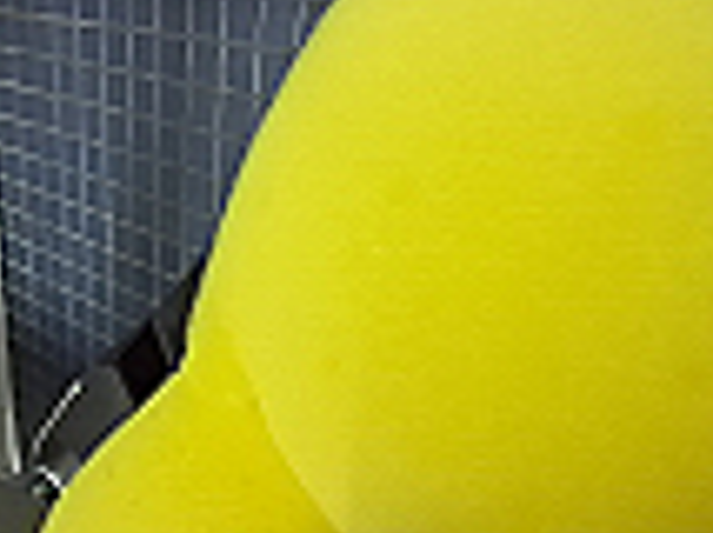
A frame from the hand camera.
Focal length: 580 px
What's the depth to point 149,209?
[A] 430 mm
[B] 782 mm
B

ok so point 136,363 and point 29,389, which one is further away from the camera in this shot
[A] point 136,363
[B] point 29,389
B

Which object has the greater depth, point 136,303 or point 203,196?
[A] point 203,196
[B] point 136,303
B

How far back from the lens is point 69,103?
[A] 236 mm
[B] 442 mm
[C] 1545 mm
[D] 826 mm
D

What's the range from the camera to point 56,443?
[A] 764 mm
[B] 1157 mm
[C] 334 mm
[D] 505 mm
D

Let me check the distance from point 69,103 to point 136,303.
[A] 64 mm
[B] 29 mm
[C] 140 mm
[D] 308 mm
D

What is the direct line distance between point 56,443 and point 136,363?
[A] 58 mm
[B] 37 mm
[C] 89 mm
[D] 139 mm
D

